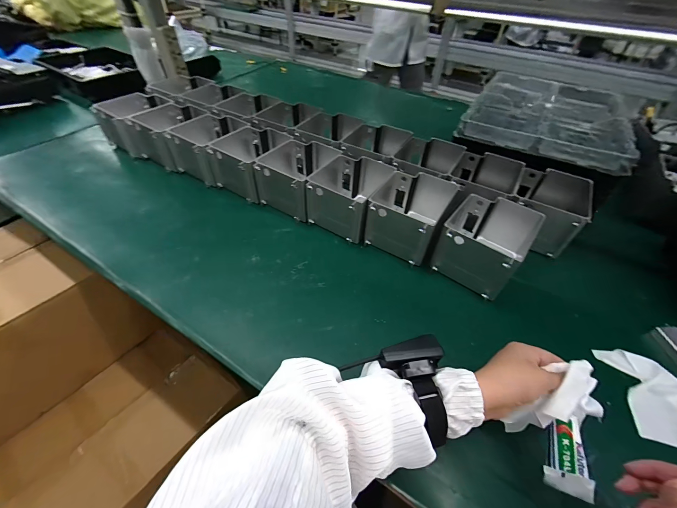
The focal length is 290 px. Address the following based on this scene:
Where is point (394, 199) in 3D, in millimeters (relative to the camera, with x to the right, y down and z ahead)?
(124, -120, 633)

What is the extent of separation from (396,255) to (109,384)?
904 mm

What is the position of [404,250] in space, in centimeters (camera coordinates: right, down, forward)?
(12.7, -0.6, 55.0)

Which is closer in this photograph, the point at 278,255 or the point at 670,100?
the point at 278,255

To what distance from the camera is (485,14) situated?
39.2 cm

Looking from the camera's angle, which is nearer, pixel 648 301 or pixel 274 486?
pixel 274 486

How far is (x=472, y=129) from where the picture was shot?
0.664 m

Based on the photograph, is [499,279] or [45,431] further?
[45,431]

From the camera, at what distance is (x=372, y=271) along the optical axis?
0.545m

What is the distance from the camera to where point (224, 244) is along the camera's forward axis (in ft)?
1.904

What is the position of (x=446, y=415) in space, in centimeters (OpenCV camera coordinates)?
(10.8, 16.0, 28.6)

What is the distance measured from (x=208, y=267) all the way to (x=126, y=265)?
150 millimetres

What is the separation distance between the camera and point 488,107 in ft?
2.535

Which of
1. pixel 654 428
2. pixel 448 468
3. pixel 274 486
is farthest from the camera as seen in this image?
pixel 654 428

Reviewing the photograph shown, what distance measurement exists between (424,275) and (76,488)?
0.882 m

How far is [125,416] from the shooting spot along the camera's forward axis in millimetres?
728

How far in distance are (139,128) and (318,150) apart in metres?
0.447

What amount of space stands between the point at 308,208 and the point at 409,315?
0.293 meters

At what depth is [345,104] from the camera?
193.0 cm

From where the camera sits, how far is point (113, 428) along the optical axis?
71.1cm

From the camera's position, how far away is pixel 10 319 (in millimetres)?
596

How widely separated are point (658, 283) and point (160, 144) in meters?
1.083

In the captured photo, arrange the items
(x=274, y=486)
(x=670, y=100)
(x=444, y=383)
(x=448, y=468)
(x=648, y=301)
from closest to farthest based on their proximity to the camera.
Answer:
(x=274, y=486), (x=444, y=383), (x=448, y=468), (x=648, y=301), (x=670, y=100)
